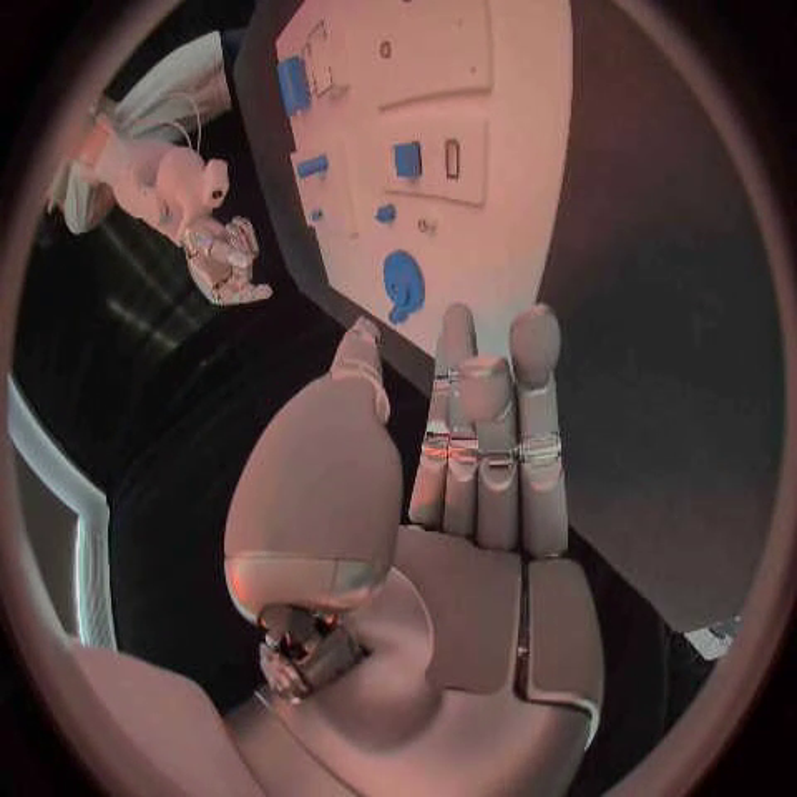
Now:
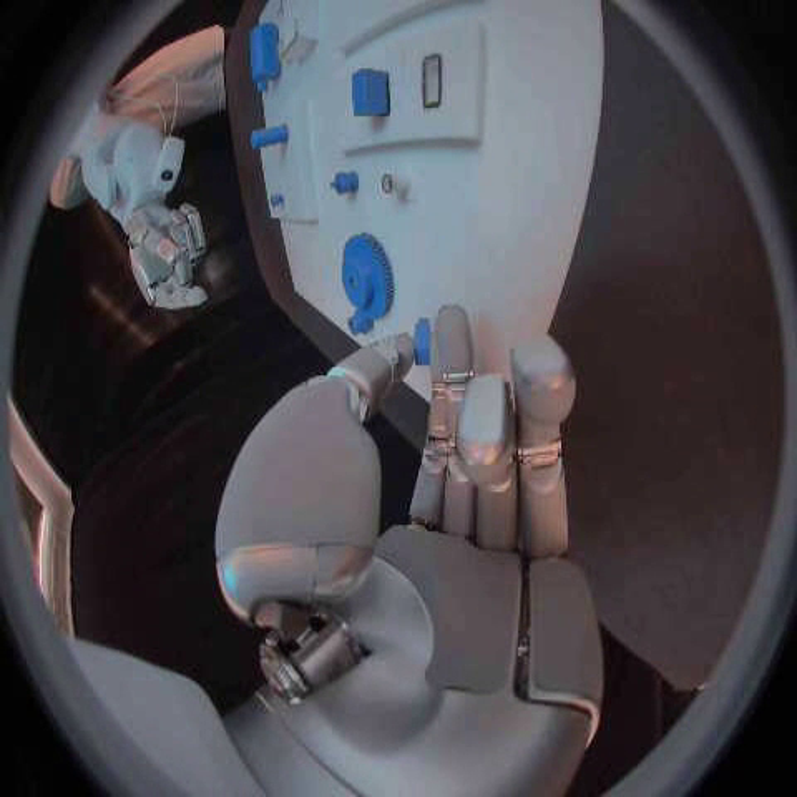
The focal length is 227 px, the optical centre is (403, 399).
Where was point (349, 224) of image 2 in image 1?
[389, 243]
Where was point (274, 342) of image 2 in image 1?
[301, 330]
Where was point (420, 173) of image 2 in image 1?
[445, 217]
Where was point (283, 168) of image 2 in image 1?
[322, 190]
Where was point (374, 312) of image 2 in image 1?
[410, 308]
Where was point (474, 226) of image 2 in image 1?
[482, 257]
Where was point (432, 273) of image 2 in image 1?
[454, 284]
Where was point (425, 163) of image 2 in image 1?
[448, 211]
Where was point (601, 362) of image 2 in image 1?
[569, 344]
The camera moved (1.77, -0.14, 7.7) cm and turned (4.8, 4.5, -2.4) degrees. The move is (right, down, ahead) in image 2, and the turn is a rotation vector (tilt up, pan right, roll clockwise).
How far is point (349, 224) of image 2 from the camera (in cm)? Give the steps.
Match in image 1: (389, 243)
Lens distortion: too large to triangulate
Estimated depth ≈ 18.6 cm
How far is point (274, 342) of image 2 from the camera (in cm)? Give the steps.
Match in image 1: (301, 330)
Lens distortion: too large to triangulate
Estimated depth ≈ 90.9 cm
